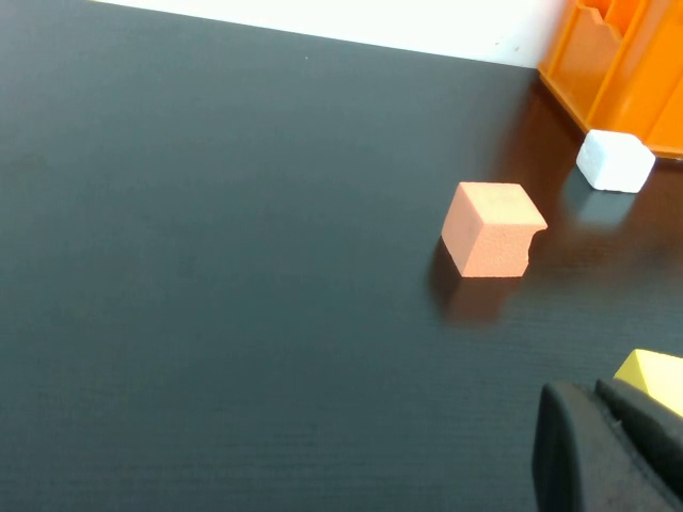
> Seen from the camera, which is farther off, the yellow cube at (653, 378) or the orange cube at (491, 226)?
The orange cube
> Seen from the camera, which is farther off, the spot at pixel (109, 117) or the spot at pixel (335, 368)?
The spot at pixel (109, 117)
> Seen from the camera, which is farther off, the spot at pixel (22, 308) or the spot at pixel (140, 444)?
The spot at pixel (22, 308)
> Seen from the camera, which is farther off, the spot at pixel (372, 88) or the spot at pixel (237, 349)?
The spot at pixel (372, 88)
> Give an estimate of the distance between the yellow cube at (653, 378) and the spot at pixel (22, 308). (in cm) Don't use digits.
Twenty-six centimetres
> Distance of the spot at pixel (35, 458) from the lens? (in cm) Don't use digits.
Twenty-two centimetres
